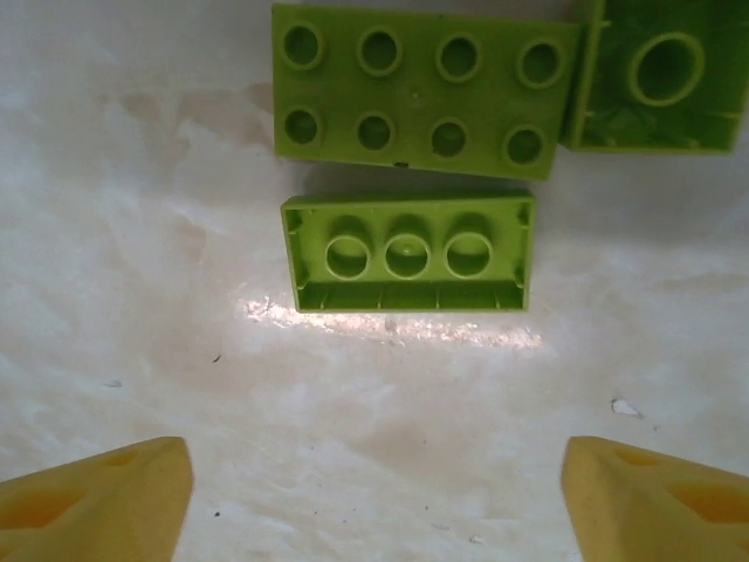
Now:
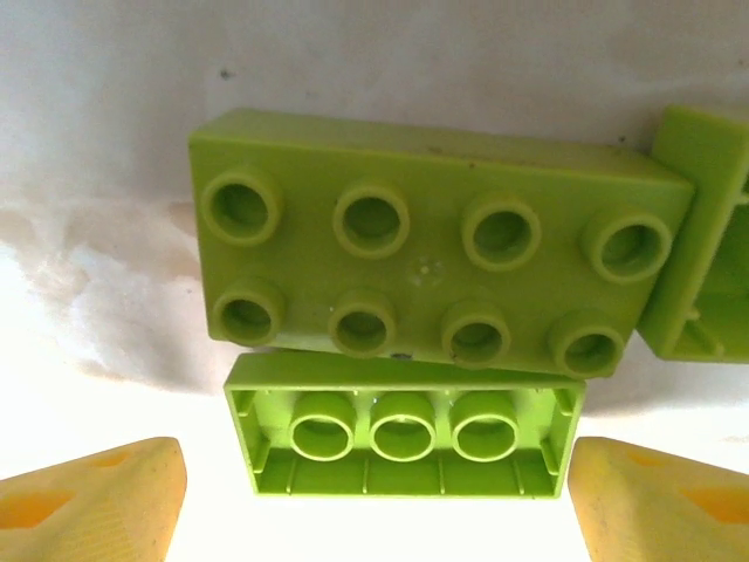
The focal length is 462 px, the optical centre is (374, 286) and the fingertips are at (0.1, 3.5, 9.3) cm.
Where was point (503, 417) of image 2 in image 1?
[479, 235]
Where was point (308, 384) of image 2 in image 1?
[338, 202]
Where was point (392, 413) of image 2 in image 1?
[398, 234]
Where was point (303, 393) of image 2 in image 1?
[335, 225]
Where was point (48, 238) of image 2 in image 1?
[166, 115]
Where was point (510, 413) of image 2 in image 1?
[484, 233]
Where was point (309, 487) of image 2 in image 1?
[338, 305]
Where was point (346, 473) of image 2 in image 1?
[366, 295]
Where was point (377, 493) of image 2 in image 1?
[388, 308]
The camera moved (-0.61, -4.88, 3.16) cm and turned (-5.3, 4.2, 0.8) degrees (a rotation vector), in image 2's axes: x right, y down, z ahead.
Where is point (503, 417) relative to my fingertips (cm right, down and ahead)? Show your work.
In image 1: (479, 235)
Lens distortion: small
Without the rotation = (479, 235) rotated by (5.3, -4.2, -0.8) degrees = (444, 191)
Shift in y = 191 − 417 = -226 px
Pixels from centre = 191 − 286 = -95 px
Depth = (focal length × move down − pixels from centre × move ahead) / shift = (462 × (-4.88) − (-95) × 3.16) / (-226) = (-2254.56 − (-300.2)) / (-226) = -1954.36 / (-226) = 8.6 cm
Right of the camera = (x − centre x) × depth / focal length = (503 − 374) × 8.6 / 462 = 2.4 cm
Down from the camera = (y − centre y) × depth / focal length = (417 − 286) × 8.6 / 462 = 2.4 cm
Offset = (right, down, depth) − fingertips = (2.4, 2.4, 8.6) − (0.1, 3.5, 9.3) = (2.3, -1.1, -0.7) cm
Between the fingers? maybe
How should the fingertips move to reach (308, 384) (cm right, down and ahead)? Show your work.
In image 1: (338, 202)
Lens distortion: small
Without the rotation = (338, 202) rotated by (5.3, -4.2, -0.8) degrees = (301, 157)
Shift in y = 157 − 384 = -227 px
Pixels from centre = 157 − 286 = -129 px
Depth = (focal length × move down − pixels from centre × move ahead) / shift = (462 × (-4.88) − (-129) × 3.16) / (-227) = (-2254.56 − (-407.64)) / (-227) = -1846.92 / (-227) = 8.1 cm
Right of the camera = (x − centre x) × depth / focal length = (308 − 374) × 8.1 / 462 = -1.2 cm
Down from the camera = (y − centre y) × depth / focal length = (384 − 286) × 8.1 / 462 = 1.7 cm
Offset = (right, down, depth) − fingertips = (-1.2, 1.7, 8.1) − (0.1, 3.5, 9.3) = (-1.3, -1.8, -1.2) cm
Between the fingers? no
